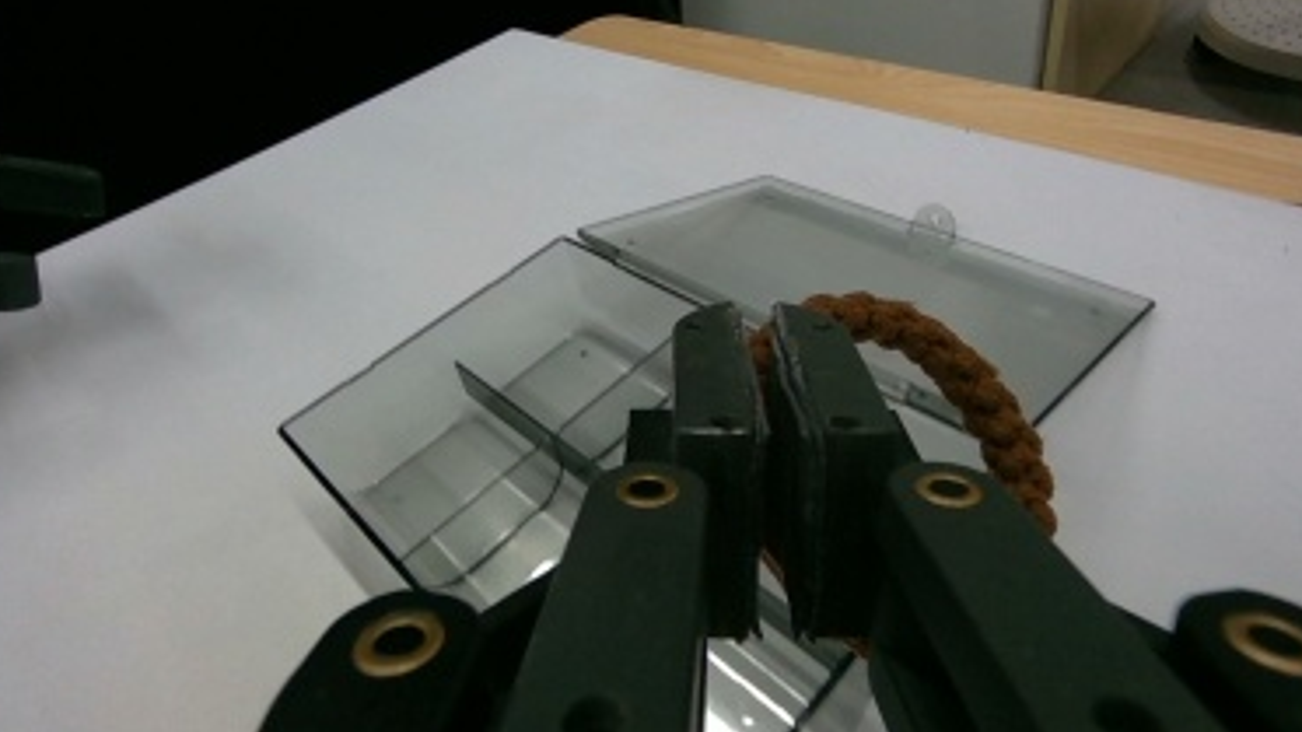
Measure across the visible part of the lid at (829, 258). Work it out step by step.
Physical size ~ 20.2 cm
Opposite edges: (673, 204), (1099, 353)
Apparent size = sqrt((1099 - 673)**2 + (353 - 204)**2) = 451 px
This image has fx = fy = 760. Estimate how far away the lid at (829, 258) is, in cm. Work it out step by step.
Distance = focal length * physical size / apparent size = 760 * 20.2 / 451 = 34.0 cm
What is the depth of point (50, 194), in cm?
36.0
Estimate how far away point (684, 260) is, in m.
0.346
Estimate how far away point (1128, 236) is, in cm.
30.9
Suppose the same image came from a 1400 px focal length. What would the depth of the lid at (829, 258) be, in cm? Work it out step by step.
Distance = focal length * physical size / apparent size = 1400 * 20.2 / 451 = 62.7 cm
